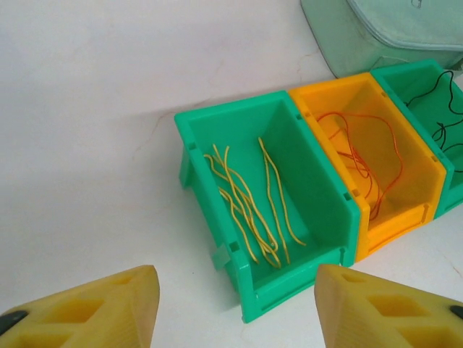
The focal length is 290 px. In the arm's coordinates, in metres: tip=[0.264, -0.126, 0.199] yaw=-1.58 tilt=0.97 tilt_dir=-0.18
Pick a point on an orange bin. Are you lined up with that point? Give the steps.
Orange bin: pixel (329, 83)
Going straight down, the gripper lands at: (187, 310)
Offset right in the image ≈ 0.129 m
Offset up in the image ≈ 0.216 m
Image right, in the arm's axes = (cos(yaw), sin(yaw)) = (cos(-1.58), sin(-1.58)) = (-0.009, -1.000)
Image up, in the arm's axes = (-sin(yaw), cos(yaw)) = (1.000, -0.009)
Move = offset right × image right + offset up × image up = 0.129 × (-0.009, -1.000) + 0.216 × (1.000, -0.009) = (0.215, -0.131) m
New position = tip + move = (0.264, -0.126) + (0.215, -0.131) = (0.479, -0.257) m
Distance to move = √(0.215² + (-0.131)²) = 0.252 m
Lined up (within 0.02 m)? 0.252 ≥ 0.02, so no
